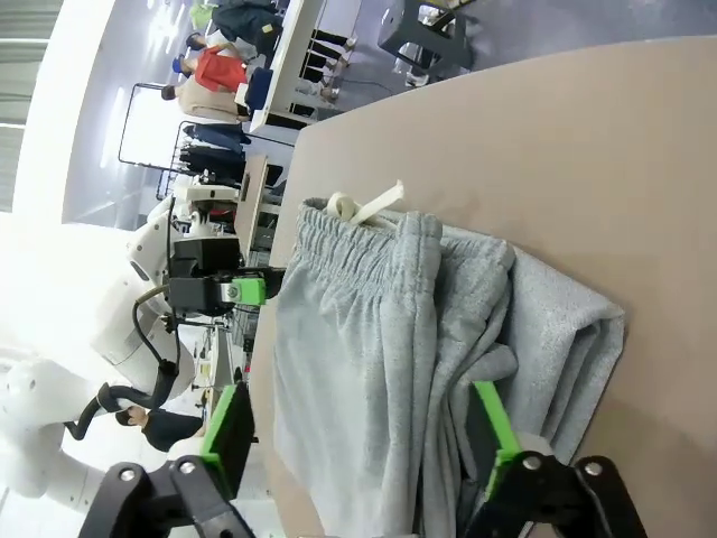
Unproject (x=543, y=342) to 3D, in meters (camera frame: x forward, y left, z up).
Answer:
(0.142, -0.070, -0.024)

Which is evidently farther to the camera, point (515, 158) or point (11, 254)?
point (11, 254)

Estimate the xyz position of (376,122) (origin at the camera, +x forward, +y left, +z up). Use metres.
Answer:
(0.398, -0.018, 0.163)

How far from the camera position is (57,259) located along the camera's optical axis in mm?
3240

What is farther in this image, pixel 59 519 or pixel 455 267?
pixel 59 519

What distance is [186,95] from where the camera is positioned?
3.49 m

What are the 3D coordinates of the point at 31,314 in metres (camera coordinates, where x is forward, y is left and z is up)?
(3.104, 3.293, -0.341)

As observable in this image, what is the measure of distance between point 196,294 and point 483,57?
173.4cm

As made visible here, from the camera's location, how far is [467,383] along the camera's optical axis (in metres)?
0.16

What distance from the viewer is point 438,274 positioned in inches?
7.49

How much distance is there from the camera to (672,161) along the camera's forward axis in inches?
4.49

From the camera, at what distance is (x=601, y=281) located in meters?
0.14

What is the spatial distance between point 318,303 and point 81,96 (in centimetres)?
408.4

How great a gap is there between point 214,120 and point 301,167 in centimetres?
364.6

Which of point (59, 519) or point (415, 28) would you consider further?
point (59, 519)

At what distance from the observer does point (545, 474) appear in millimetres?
85

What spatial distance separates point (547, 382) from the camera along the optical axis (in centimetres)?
13.8

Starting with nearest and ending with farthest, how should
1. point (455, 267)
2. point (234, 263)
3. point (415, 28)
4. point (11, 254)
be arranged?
1. point (455, 267)
2. point (234, 263)
3. point (415, 28)
4. point (11, 254)

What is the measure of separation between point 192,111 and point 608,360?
13.943ft

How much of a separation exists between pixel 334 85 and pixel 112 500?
13.973 ft

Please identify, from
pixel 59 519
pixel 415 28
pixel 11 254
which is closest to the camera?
pixel 415 28

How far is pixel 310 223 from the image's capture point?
286 mm

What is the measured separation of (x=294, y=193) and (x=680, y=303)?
2.160 ft
